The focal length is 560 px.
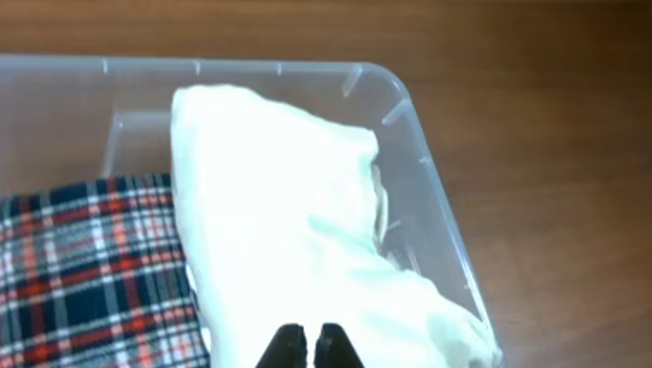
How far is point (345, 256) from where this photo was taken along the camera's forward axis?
11.40 inches

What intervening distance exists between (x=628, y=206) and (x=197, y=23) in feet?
1.61

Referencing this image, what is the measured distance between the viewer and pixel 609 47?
745 mm

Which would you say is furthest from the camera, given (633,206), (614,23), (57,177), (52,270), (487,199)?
(614,23)

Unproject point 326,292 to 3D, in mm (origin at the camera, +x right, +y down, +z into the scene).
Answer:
(0, 52, 275)

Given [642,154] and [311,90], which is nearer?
[311,90]

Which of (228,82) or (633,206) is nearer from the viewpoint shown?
(228,82)

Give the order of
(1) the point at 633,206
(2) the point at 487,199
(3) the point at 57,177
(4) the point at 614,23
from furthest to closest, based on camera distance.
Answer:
(4) the point at 614,23, (1) the point at 633,206, (2) the point at 487,199, (3) the point at 57,177

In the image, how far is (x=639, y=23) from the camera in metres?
0.80

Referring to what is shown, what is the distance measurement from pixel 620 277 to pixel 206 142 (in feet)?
1.50

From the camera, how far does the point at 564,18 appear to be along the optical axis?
2.411ft

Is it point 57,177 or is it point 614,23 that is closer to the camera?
point 57,177

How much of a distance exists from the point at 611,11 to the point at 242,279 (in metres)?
0.75

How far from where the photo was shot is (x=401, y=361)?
0.28 metres

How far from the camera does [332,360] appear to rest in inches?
3.13

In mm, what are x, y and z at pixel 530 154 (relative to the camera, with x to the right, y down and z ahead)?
(214, -31, 590)

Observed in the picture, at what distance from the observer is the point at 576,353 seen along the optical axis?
49.8 centimetres

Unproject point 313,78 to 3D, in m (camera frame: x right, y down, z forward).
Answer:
(-0.008, -0.067, 0.355)

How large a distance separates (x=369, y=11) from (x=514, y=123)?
0.20 meters

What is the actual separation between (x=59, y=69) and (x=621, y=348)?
1.685ft

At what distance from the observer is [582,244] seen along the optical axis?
559 millimetres

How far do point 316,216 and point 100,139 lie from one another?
0.14 meters

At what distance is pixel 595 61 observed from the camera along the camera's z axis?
71.6 cm
